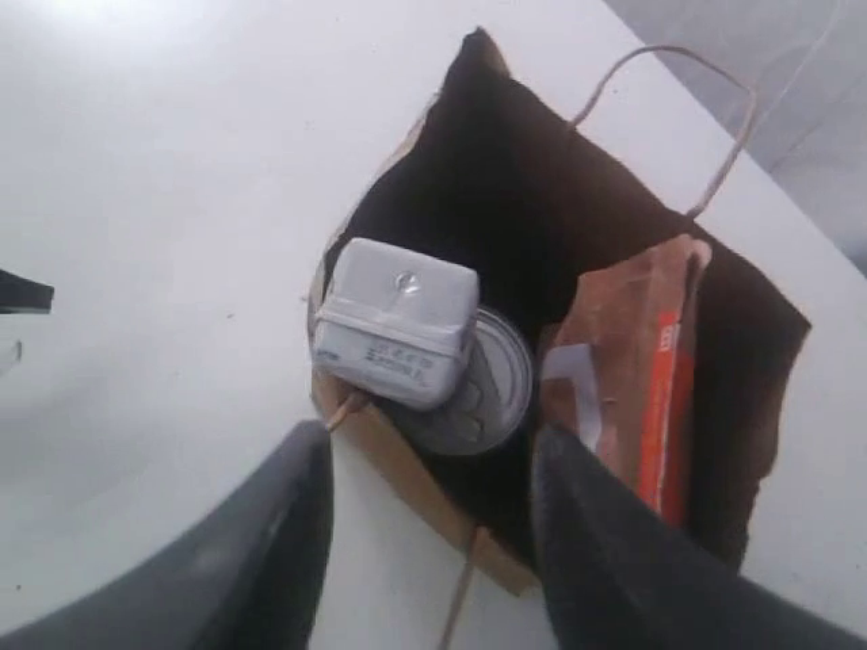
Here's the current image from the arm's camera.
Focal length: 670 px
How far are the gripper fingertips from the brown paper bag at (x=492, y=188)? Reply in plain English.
The gap is 28.5 centimetres.
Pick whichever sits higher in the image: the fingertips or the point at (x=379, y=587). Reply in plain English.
The fingertips are higher in the image.
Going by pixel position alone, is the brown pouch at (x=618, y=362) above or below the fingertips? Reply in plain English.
In the 2D image, the brown pouch at (x=618, y=362) is above the fingertips.
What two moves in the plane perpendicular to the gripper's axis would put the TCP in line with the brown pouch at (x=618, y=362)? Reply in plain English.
It's 7.4 centimetres right and 4.2 centimetres down in the gripper's frame.
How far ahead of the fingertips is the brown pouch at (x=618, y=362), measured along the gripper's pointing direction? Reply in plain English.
Around 13.0 centimetres to go.
